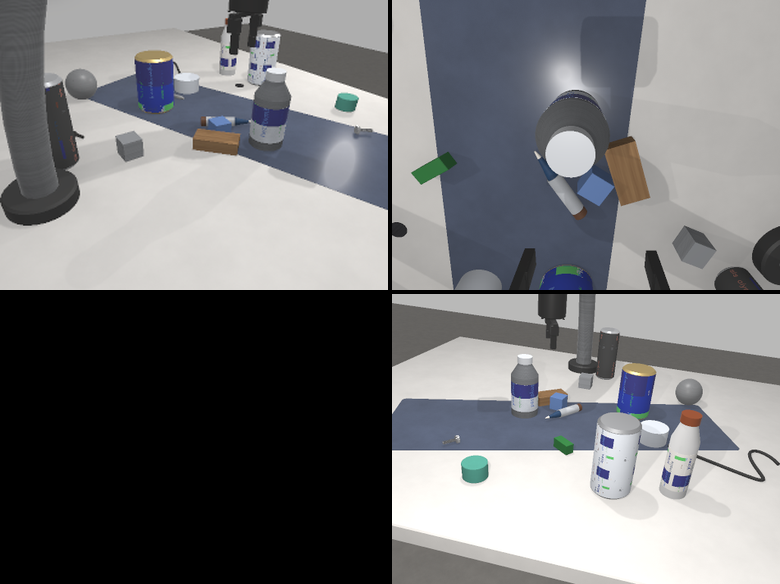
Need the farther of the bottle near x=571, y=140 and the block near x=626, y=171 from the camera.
The block.
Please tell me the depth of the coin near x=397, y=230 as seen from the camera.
11.8 inches.
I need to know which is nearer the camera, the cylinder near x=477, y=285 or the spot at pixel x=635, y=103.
The spot at pixel x=635, y=103.
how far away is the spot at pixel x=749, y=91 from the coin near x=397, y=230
18.1 inches.
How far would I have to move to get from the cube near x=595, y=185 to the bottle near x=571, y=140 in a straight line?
5.0 inches.
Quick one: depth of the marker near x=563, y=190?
10.6 inches.
